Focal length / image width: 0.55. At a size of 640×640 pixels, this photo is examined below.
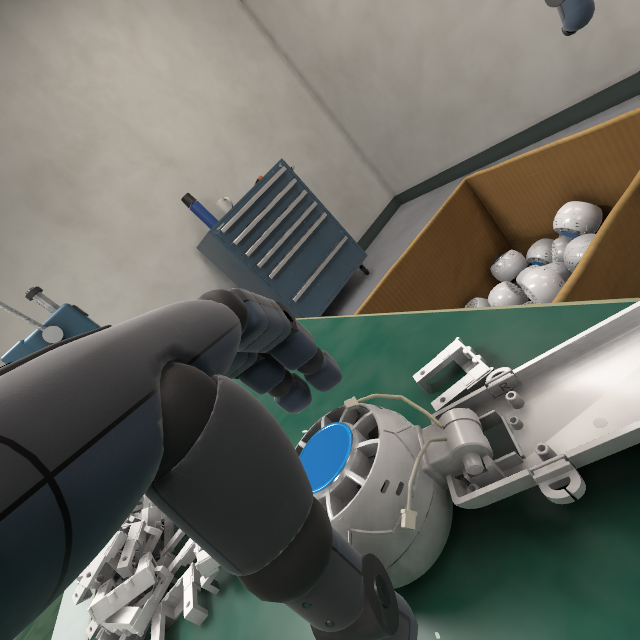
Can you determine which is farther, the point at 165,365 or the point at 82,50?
the point at 82,50

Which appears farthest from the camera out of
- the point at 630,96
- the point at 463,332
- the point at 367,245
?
the point at 367,245

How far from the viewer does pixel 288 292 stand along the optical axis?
2.263 metres

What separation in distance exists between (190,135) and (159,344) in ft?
9.316

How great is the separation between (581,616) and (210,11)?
3.427 m

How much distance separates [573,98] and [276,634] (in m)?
2.555

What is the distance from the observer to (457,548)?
0.139 m

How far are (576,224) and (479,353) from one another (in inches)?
22.60

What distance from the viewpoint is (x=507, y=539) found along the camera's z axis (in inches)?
5.08

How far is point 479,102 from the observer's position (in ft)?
7.219

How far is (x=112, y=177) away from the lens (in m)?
2.257

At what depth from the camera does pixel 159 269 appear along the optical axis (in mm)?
2368

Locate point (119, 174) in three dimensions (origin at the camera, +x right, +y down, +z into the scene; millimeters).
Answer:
(-1254, -910, 2275)

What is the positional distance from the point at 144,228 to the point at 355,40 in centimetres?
183.1

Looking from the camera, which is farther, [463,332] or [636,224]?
[636,224]

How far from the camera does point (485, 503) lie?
0.123 m

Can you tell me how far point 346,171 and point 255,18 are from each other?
4.132 ft

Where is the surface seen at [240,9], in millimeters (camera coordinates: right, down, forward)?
(-579, -2261, 2648)

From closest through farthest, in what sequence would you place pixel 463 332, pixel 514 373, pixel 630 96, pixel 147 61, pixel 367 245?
pixel 514 373 → pixel 463 332 → pixel 630 96 → pixel 147 61 → pixel 367 245

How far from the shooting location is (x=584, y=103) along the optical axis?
1882mm

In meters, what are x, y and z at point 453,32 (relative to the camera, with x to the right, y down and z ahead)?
(0.733, -1.579, 1.998)

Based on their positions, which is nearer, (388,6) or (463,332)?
(463,332)

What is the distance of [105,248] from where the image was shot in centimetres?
223.2
